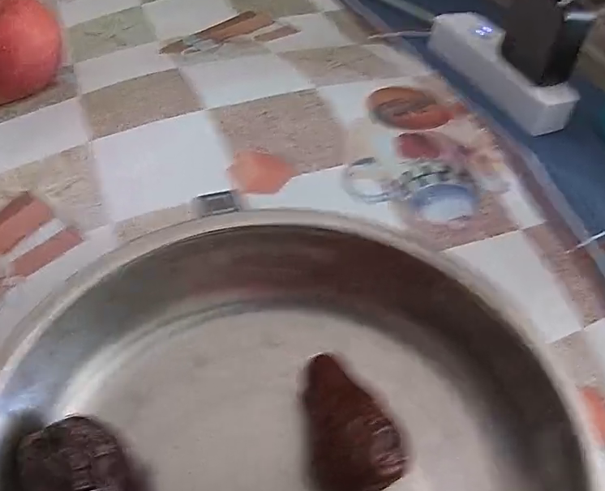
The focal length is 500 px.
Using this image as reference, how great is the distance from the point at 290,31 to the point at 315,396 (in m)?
0.284

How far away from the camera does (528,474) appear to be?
0.529 feet

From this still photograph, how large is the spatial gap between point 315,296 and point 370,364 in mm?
35

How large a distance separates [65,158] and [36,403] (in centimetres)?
14.0

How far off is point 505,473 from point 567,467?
26mm

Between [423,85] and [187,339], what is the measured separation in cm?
21.6

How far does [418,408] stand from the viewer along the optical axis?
182 mm

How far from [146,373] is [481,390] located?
5.16 inches

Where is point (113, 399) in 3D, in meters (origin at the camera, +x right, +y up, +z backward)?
(-0.070, -0.057, -0.170)

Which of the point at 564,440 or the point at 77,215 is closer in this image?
the point at 564,440

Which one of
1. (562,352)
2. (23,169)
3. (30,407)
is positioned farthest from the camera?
(23,169)

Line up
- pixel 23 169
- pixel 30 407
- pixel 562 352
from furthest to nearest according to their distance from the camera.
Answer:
pixel 23 169, pixel 562 352, pixel 30 407

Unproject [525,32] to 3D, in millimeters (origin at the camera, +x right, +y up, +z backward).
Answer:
(147, 145, -282)

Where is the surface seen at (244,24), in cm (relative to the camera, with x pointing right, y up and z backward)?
(-3.6, 17.2, -35.6)

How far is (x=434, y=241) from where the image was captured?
0.234m

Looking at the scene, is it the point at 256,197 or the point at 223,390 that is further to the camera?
the point at 256,197

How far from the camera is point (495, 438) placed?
0.173 m

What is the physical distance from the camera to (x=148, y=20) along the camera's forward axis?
1.159ft

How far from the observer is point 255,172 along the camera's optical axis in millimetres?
244

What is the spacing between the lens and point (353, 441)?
0.148m

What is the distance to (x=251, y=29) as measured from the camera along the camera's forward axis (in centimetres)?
35.1

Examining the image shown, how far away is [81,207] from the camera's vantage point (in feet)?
0.729

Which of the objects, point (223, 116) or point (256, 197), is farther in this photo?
point (223, 116)
